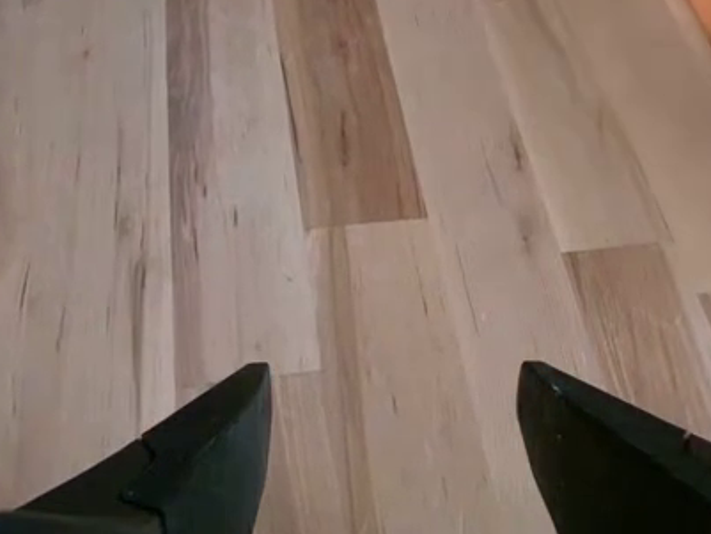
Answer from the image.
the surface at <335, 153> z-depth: 8.4 in
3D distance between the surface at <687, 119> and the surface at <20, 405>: 10.4 in
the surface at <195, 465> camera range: 2.6 in
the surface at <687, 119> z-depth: 9.3 in
